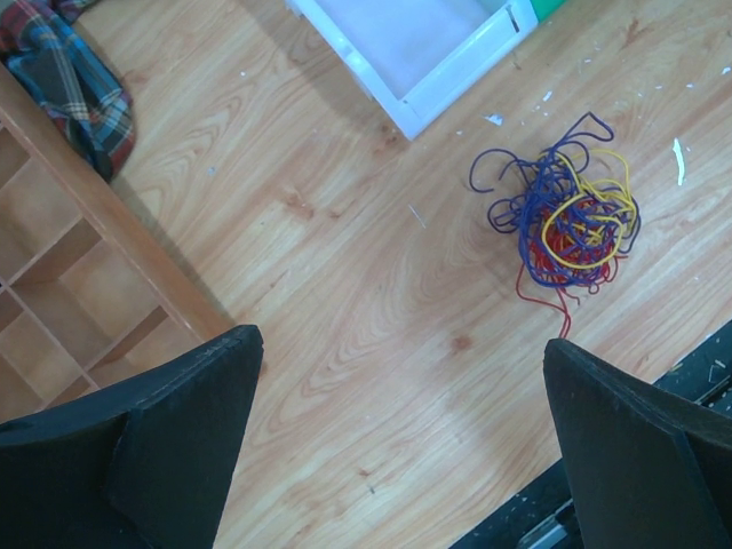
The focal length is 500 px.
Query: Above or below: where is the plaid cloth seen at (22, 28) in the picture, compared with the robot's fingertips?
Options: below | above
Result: above
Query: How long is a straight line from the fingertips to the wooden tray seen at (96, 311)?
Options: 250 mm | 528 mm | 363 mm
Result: 363 mm
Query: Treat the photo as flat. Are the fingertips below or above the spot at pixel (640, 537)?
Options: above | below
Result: above
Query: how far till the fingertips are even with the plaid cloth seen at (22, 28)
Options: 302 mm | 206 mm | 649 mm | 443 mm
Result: 302 mm
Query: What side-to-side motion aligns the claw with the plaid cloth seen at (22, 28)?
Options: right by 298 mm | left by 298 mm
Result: left by 298 mm
